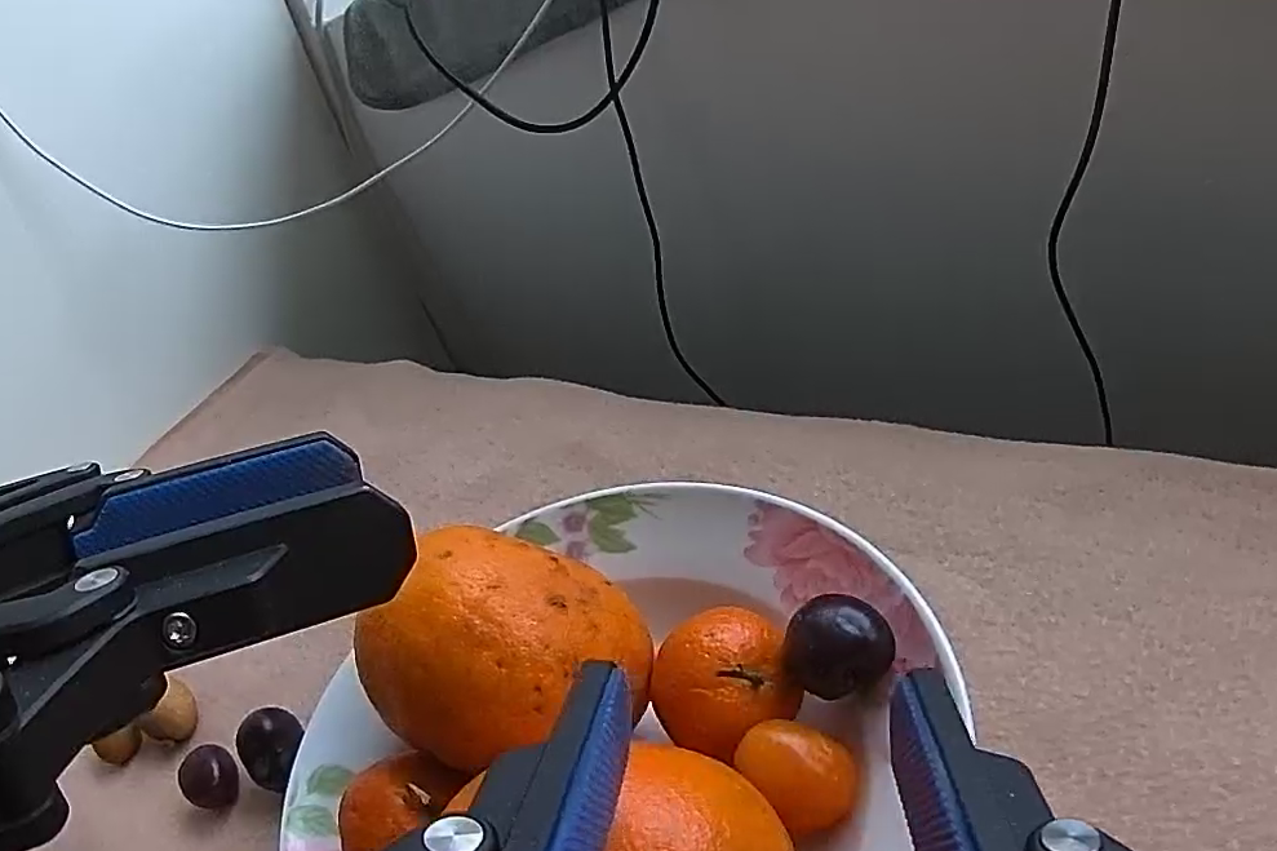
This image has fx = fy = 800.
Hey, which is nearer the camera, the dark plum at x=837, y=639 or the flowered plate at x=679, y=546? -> Should be the dark plum.
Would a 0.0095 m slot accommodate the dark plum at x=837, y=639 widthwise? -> No.
